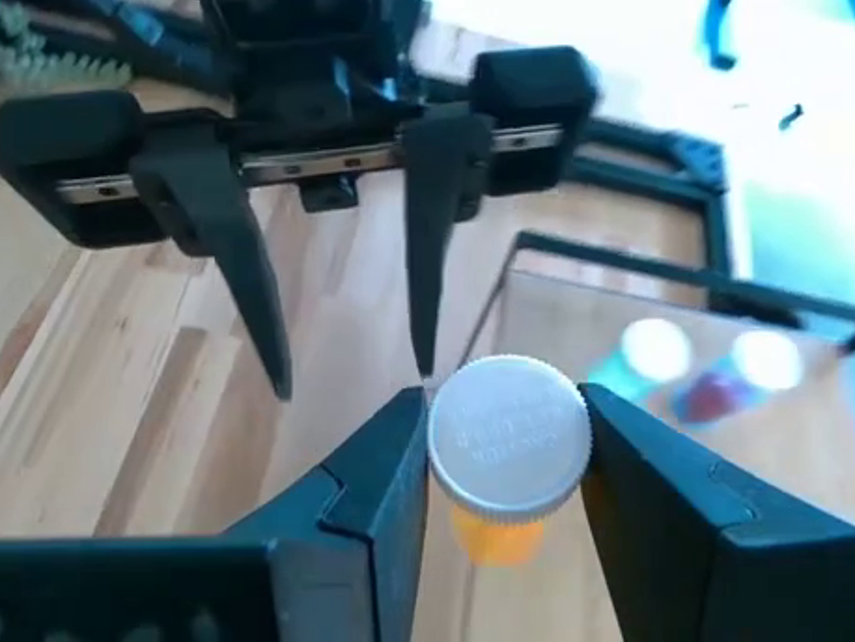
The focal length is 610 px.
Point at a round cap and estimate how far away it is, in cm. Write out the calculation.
Pixel: (506, 428)
Endpoints: (509, 355), (509, 521)
Apparent size = 521 - 355 = 166 px
Physical size: about 2.6 cm
Depth = focal length * physical size / apparent size = 610 * 2.6 / 166 = 9.6 cm
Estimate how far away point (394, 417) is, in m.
0.090
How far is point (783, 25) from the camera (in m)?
2.306
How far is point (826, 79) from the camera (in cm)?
218.2
